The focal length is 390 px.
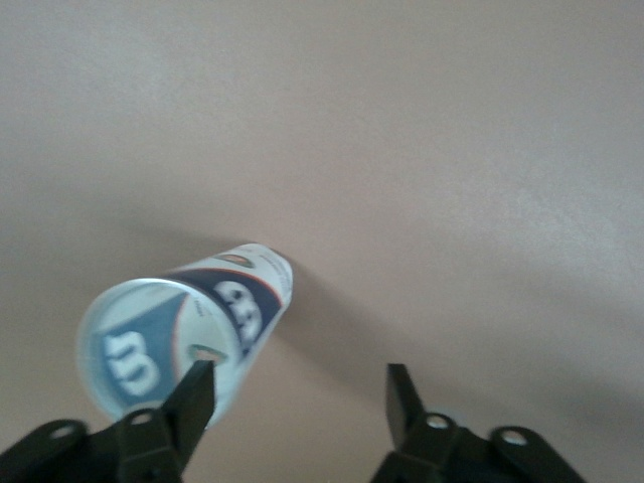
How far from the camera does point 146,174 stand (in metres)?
0.379

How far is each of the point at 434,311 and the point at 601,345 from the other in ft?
0.536

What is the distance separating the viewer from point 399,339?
1.256ft

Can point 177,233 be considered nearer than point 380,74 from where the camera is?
No

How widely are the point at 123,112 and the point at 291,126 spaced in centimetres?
16.4

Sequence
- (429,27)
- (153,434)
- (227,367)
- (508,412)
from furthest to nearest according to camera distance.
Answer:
1. (508,412)
2. (429,27)
3. (227,367)
4. (153,434)

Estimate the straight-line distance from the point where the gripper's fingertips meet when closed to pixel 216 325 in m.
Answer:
0.072

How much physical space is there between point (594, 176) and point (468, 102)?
13.5cm

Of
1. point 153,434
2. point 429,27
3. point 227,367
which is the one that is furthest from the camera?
point 429,27

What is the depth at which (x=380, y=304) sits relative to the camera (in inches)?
14.95

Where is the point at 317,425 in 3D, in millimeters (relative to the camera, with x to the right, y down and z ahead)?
(-8, 184, 398)

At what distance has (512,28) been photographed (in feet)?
1.131

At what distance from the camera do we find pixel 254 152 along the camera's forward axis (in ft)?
1.217

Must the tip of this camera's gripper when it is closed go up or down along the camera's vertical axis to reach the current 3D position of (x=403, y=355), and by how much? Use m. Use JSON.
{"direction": "down", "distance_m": 0.046}

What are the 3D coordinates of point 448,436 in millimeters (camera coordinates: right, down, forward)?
(34, 53, 107)

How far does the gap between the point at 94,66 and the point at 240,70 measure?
143mm

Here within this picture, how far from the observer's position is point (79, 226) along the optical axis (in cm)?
38.9

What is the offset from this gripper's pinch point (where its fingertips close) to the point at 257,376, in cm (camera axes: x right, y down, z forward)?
(-5.9, 7.1, 23.1)

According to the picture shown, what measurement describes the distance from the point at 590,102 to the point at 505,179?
0.099m

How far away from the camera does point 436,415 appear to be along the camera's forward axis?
11.5 cm

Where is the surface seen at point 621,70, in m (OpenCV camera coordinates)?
(0.263, -0.155, 0.344)

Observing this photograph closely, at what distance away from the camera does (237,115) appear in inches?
14.47

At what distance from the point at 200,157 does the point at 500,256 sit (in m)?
0.301

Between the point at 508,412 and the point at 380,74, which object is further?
the point at 508,412

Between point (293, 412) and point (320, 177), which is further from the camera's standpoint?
point (293, 412)

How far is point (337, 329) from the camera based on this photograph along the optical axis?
0.385m

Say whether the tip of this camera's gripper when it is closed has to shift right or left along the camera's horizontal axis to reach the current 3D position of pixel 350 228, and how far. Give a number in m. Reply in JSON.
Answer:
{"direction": "right", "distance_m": 0.035}
